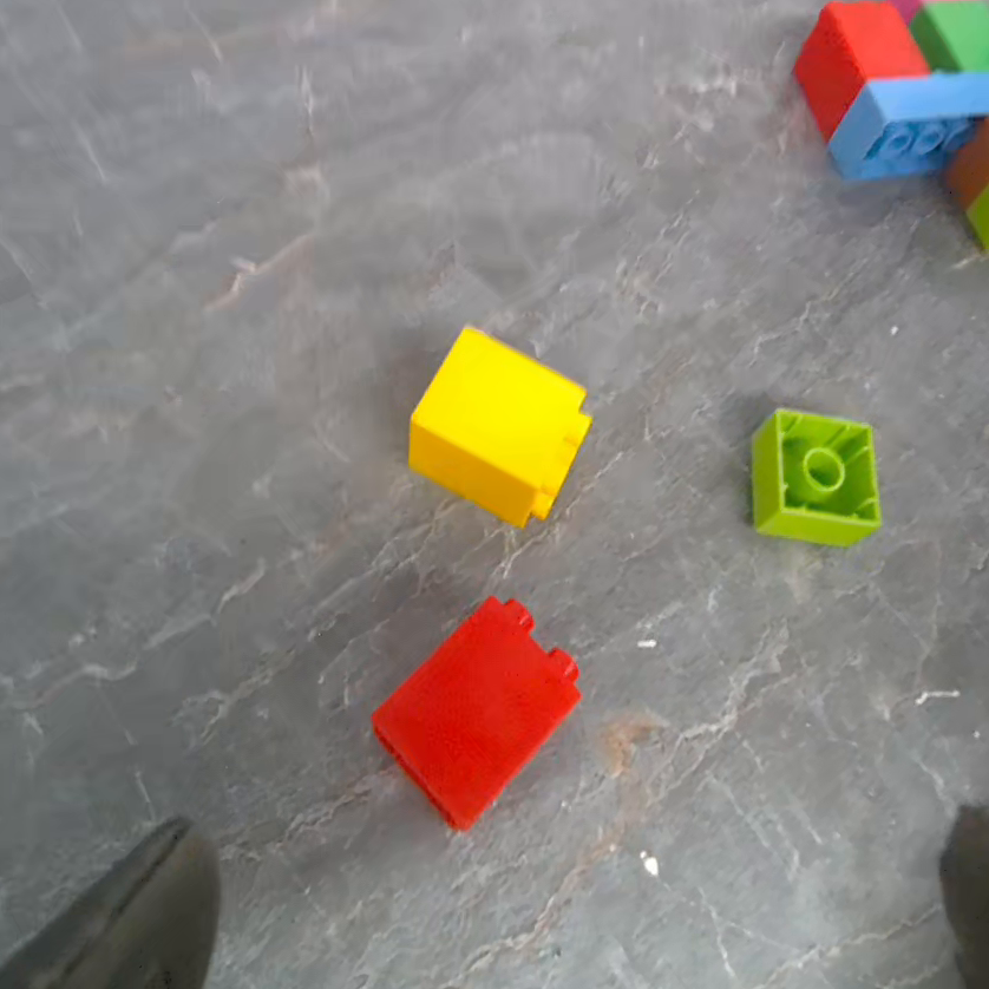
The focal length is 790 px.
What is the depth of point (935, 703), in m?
0.240
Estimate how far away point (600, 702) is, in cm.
22.0
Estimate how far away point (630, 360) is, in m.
0.268
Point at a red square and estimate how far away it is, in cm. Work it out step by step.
Position in the image: (488, 696)
Edges: (429, 659), (530, 758)
Size in the image = √((530 − 429)² + (758 − 659)²) = 141 px
Physical size ≈ 3.1 cm
Distance from the camera = focal length × physical size / size in the image = 790 × 3.1 / 141 = 17.4 cm
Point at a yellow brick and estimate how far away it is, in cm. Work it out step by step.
Position in the image: (503, 426)
Edges: (427, 389), (570, 468)
Size in the image = √((570 − 427)² + (468 − 389)²) = 163 px
Physical size ≈ 4.3 cm
Distance from the camera = focal length × physical size / size in the image = 790 × 4.3 / 163 = 20.8 cm
